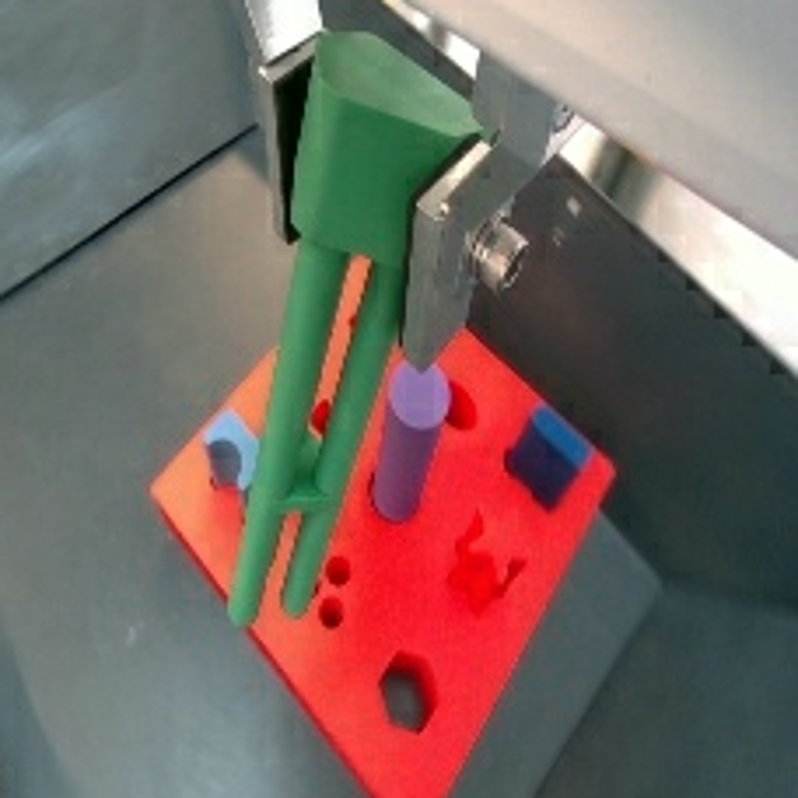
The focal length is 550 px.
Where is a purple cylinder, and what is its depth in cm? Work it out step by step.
Location: (418, 400)
Opposite edges: (384, 439), (433, 447)
Size in the image = √((433 − 384)² + (447 − 439)²) = 50 px
Actual size ≈ 2.6 cm
Distance = focal length × actual size / size in the image = 550 × 2.6 / 50 = 28.6 cm
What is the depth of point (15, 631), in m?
0.372
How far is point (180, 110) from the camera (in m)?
0.542
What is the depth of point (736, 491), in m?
0.346
